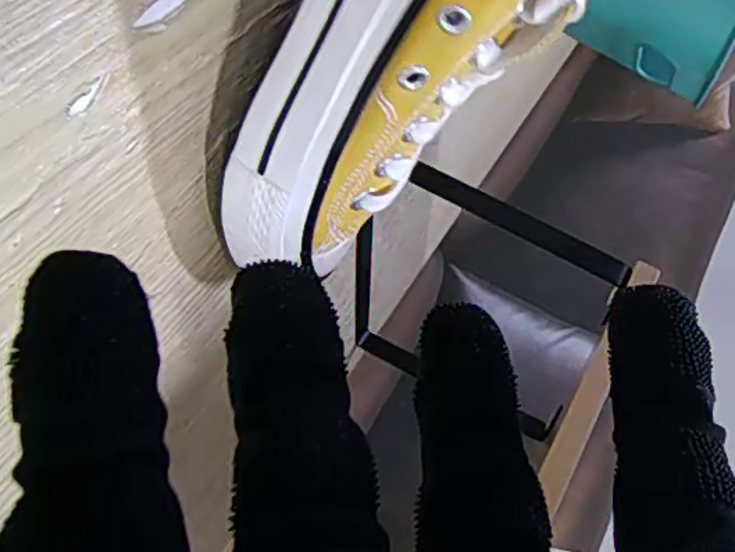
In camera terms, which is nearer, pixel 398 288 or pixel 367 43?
pixel 367 43

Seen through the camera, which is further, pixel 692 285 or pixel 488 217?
pixel 692 285

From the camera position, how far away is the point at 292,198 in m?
0.275

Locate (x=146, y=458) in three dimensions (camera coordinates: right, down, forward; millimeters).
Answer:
(-27, 23, 99)

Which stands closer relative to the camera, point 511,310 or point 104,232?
point 104,232

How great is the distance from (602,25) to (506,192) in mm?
205

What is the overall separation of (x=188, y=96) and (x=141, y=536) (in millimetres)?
187

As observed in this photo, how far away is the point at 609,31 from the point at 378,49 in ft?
1.010

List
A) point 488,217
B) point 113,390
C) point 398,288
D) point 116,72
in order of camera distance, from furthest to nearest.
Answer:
point 398,288 → point 488,217 → point 116,72 → point 113,390

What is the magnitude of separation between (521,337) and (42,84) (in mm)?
462

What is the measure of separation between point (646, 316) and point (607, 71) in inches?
27.09

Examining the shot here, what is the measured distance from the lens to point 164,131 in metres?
0.251

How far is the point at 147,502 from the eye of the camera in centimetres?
9.6

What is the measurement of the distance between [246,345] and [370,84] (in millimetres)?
147

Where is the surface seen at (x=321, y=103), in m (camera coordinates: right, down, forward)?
(-0.014, -0.056, 0.249)

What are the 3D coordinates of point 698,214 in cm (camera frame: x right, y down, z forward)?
(29.5, -5.5, 64.5)

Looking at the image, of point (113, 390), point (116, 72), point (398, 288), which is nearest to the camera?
point (113, 390)

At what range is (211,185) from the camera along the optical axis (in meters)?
0.293

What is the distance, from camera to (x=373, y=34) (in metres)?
0.225

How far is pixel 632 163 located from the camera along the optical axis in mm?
677

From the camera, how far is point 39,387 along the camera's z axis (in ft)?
0.336

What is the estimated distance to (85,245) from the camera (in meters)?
0.244

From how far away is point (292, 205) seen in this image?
0.277m
